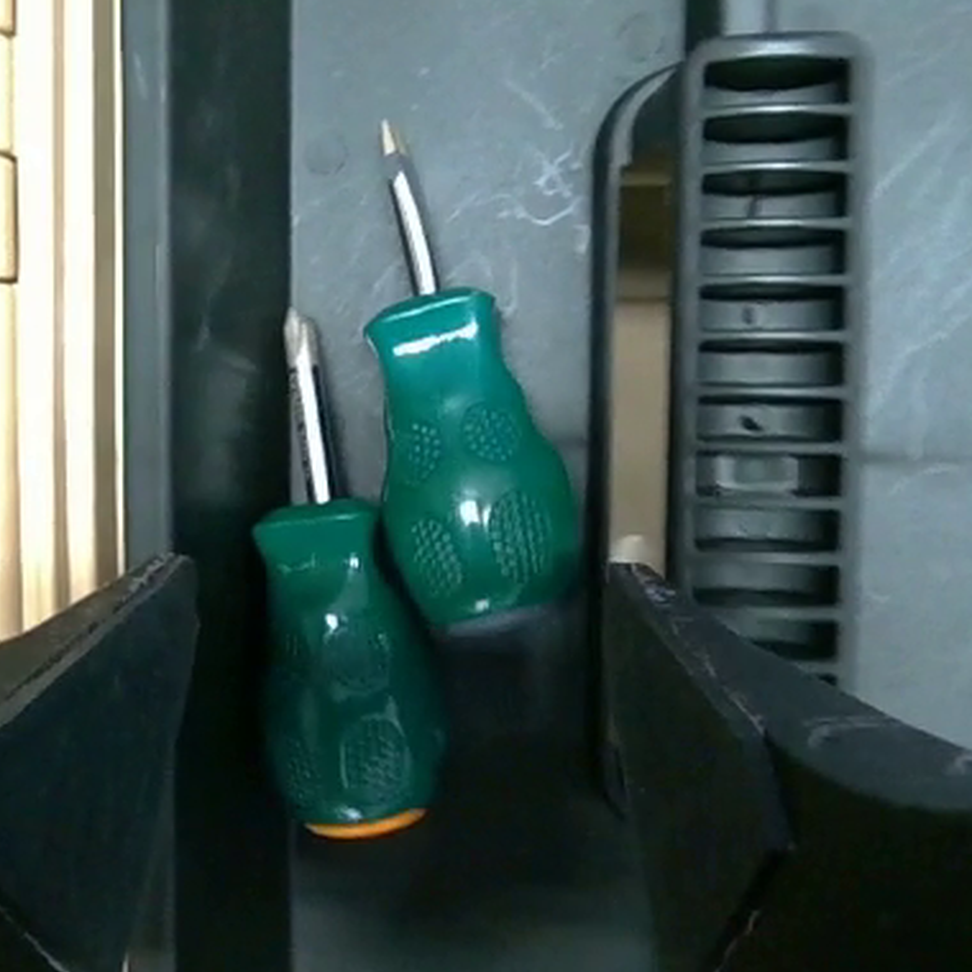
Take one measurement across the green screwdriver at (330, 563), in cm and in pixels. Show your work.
True size ~ 9.9 cm
Edge pixels: (295, 313), (369, 834)
Size in pixels = sqrt((369 - 295)**2 + (834 - 313)**2) = 526 px
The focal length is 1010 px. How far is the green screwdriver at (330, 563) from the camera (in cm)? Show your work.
Depth = focal length * true size / size in pixels = 1010 * 9.9 / 526 = 19.0 cm
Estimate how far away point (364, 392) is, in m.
0.20
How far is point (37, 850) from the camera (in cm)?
9.3
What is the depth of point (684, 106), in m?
0.14
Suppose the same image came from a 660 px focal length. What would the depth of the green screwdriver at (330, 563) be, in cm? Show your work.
Depth = focal length * true size / size in pixels = 660 * 9.9 / 526 = 12.4 cm
